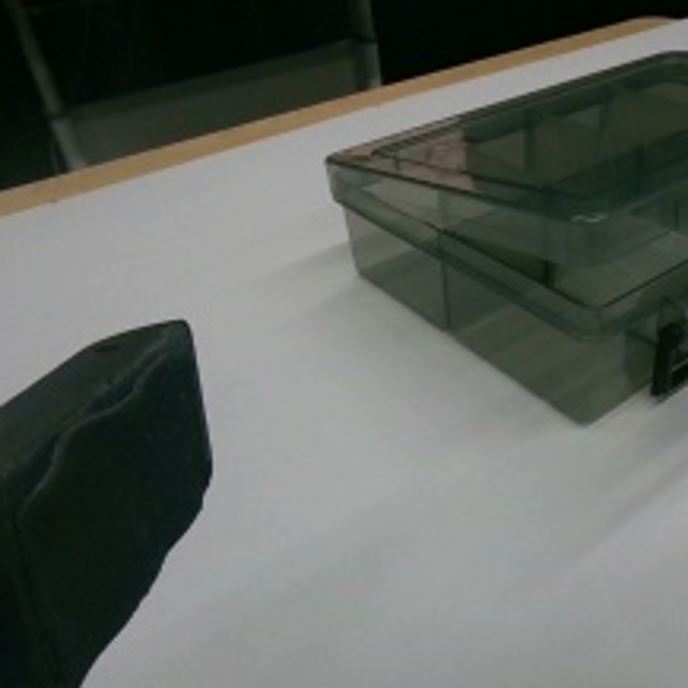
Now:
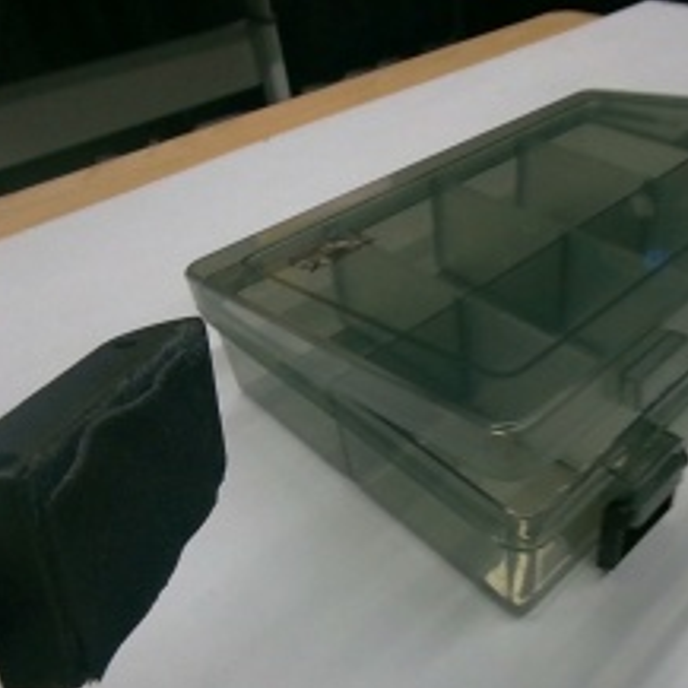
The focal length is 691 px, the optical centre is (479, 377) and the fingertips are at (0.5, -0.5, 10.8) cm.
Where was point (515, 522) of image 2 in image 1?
[587, 316]
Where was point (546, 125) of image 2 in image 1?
[629, 75]
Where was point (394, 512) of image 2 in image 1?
[485, 355]
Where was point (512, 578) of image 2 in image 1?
[580, 381]
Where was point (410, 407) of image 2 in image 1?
[505, 220]
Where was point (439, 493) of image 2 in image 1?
[526, 304]
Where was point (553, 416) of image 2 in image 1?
[621, 219]
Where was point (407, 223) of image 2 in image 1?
[505, 147]
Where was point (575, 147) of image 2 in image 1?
[655, 93]
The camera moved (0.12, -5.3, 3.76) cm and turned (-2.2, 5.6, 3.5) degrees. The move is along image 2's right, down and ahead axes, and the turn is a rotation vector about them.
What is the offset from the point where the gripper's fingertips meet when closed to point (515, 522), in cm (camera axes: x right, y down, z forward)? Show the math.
Match in image 1: (587, 316)
Lens distortion: small
Corrected for the turn = (587, 316) rotated by (2.2, -5.6, -3.5) degrees = (514, 286)
Shift in y = 286 - 522 = -236 px
Pixels from centre = 286 - 377 = -91 px
Depth = (focal length * move down - pixels from centre * move ahead) / shift = (691 * (-5.3) - (-91) * 3.76) / (-236) = (-3662.3 - (-342.16)) / (-236) = -3320.14 / (-236) = 14.1 cm
Right of the camera = (x - centre x) * depth / focal length = (515 - 479) * 14.1 / 691 = 0.7 cm
Down from the camera = (y - centre y) * depth / focal length = (522 - 377) * 14.1 / 691 = 3.0 cm
From the fingertips = (right, down, depth) - fingertips = (0.7, 3.0, 14.1) - (0.5, -0.5, 10.8) = (0.2, 3.5, 3.3) cm
If I closed now, would that point be between the fingertips? no
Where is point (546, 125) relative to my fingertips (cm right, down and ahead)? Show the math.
Match in image 1: (629, 75)
Lens distortion: small
Corrected for the turn = (629, 75) rotated by (2.2, -5.6, -3.5) degrees = (542, 41)
Shift in y = 41 - 125 = -84 px
Pixels from centre = 41 - 377 = -336 px
Depth = (focal length * move down - pixels from centre * move ahead) / shift = (691 * (-5.3) - (-336) * 3.76) / (-84) = (-3662.3 - (-1263.36)) / (-84) = -2398.94 / (-84) = 28.6 cm
Right of the camera = (x - centre x) * depth / focal length = (546 - 479) * 28.6 / 691 = 2.8 cm
Down from the camera = (y - centre y) * depth / focal length = (125 - 377) * 28.6 / 691 = -10.4 cm
From the fingertips = (right, down, depth) - fingertips = (2.8, -10.4, 28.6) - (0.5, -0.5, 10.8) = (2.3, -9.9, 17.8) cm
If I closed now, would that point be between the fingertips? no
